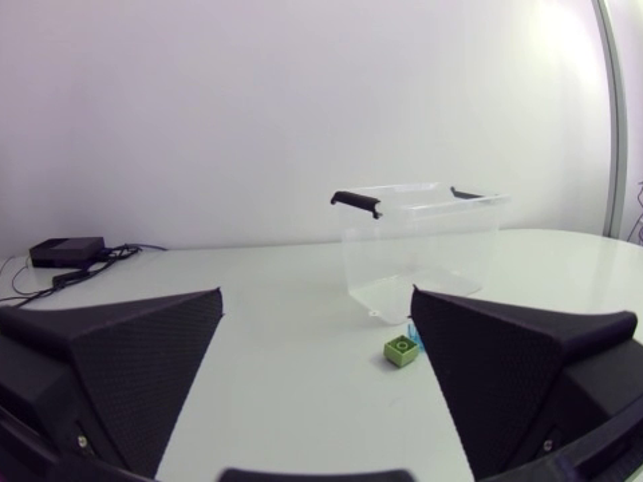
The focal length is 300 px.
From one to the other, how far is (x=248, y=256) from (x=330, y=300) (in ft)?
0.98

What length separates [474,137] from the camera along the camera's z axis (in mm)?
791

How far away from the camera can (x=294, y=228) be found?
80.7 cm

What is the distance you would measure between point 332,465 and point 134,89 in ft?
2.94

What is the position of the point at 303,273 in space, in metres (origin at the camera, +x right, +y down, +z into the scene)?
(-0.037, 0.068, 0.621)

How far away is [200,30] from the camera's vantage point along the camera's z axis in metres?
0.61

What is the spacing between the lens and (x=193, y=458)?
0.676 feet

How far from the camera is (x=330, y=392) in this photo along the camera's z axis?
30.4 cm

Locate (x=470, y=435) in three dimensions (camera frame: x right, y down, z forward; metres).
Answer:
(0.042, 0.056, 0.065)

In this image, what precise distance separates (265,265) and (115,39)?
2.555 ft

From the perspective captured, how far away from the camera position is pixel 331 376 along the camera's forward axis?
329 mm

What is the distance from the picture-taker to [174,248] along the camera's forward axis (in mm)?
783

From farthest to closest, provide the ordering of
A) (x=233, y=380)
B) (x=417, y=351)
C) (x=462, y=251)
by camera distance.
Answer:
(x=462, y=251)
(x=417, y=351)
(x=233, y=380)

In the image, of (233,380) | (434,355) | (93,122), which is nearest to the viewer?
(434,355)

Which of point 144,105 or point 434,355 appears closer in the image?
point 434,355

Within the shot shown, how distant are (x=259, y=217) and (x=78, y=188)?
579 mm

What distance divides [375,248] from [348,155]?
413 mm

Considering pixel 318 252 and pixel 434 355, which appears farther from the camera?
pixel 318 252

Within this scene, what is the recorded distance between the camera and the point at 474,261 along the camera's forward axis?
0.47m

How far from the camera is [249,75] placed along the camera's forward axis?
671 millimetres

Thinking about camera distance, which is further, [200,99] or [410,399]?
[200,99]

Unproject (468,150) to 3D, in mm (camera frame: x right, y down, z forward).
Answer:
(439, -262, 801)

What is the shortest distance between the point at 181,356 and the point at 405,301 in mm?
381
